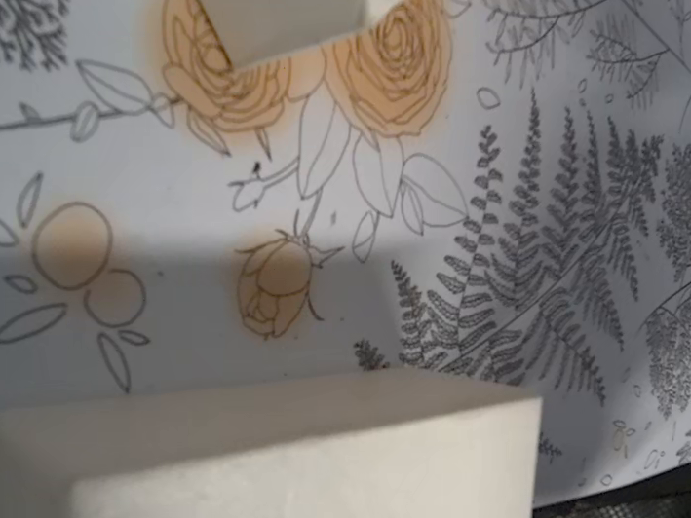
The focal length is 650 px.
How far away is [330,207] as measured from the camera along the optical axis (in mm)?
135

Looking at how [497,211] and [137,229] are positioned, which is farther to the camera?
[497,211]

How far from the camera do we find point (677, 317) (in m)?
0.261

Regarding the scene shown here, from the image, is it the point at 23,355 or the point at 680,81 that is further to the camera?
the point at 680,81

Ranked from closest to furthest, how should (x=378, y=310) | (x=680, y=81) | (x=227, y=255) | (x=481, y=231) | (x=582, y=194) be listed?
1. (x=227, y=255)
2. (x=378, y=310)
3. (x=481, y=231)
4. (x=582, y=194)
5. (x=680, y=81)

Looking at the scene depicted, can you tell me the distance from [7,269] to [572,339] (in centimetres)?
16.5

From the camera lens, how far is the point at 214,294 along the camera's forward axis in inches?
4.59

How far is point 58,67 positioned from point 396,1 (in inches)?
1.94

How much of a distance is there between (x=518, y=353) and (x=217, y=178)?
0.347ft

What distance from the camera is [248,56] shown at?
0.113 metres

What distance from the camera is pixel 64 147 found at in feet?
0.323

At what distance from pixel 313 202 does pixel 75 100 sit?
0.158 ft

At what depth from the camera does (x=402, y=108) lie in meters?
0.148

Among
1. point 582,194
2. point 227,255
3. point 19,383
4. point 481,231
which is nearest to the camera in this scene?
point 19,383

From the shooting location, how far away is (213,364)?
0.117m

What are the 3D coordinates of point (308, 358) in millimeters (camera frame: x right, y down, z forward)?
(-8, 19, 132)

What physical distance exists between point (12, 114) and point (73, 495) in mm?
53

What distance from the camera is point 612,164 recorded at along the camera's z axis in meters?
0.216

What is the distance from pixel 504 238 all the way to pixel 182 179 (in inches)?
3.78

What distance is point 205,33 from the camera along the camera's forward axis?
115mm

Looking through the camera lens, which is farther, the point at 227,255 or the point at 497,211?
the point at 497,211

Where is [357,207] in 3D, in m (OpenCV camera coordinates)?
(0.002, -0.009, 0.140)

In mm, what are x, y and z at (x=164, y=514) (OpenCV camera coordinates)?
(-21, 28, 74)
